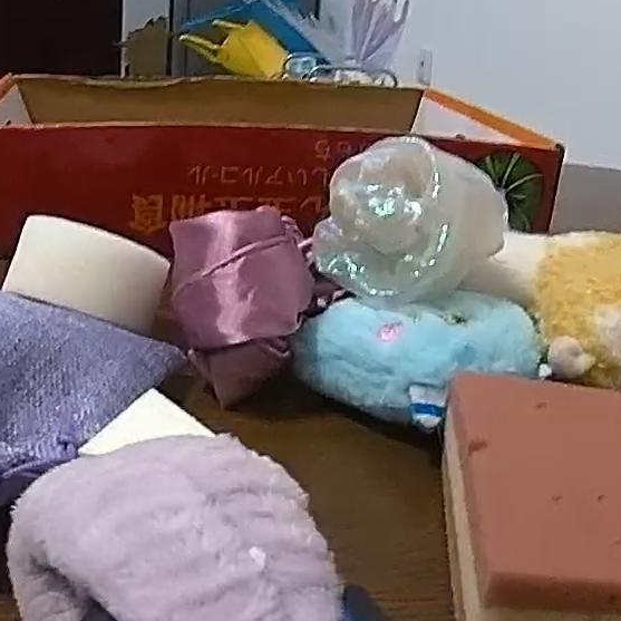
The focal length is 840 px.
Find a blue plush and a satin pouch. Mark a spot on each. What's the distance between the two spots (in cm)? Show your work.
Blue plush: at (410, 349), depth ≈ 26.8 cm
Satin pouch: at (243, 293), depth ≈ 27.8 cm
Gap in the image plane ≈ 5.8 cm
Depth gap = 27.8 − 26.8 = 1.0 cm
Total distance = √(gap in the image plane² + depth gap²) = √(5.8² + 1.0²) = 5.9 cm
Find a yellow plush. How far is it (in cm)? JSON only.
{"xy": [611, 316], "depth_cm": 26.9}
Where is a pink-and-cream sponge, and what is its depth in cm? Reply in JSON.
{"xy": [578, 516], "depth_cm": 19.0}
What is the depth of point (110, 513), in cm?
14.0
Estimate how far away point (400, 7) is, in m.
2.075
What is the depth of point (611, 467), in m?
0.210
